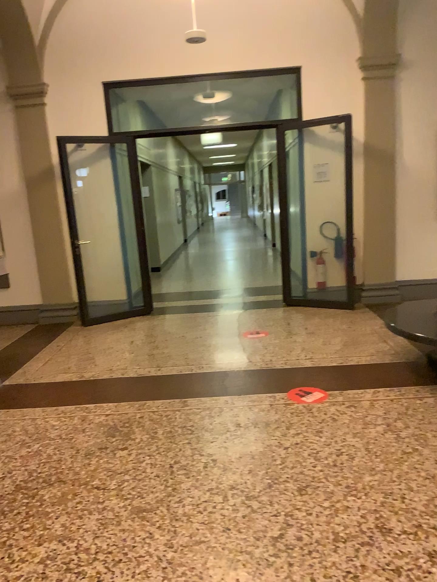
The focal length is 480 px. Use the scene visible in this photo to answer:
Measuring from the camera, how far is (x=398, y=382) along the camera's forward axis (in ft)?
12.0

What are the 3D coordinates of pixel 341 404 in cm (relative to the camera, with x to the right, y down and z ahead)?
(86, 84, 336)

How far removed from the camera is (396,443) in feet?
9.20

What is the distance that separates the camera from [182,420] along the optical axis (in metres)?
3.29

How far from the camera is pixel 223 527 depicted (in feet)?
7.20

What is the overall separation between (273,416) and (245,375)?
2.53 ft

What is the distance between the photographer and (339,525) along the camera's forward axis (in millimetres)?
2156

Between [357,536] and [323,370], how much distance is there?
1969 mm

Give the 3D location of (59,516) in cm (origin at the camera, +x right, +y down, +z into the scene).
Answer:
(-77, 113, 235)

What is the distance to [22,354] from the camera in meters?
4.97

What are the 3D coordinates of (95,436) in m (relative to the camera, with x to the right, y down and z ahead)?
(-0.79, 0.99, 3.13)

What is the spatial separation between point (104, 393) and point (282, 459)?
1682 millimetres

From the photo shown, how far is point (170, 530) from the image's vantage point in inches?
86.7

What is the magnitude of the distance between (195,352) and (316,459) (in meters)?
2.13

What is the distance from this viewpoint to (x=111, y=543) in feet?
7.02

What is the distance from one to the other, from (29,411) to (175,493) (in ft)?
5.33

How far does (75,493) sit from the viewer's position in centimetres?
252
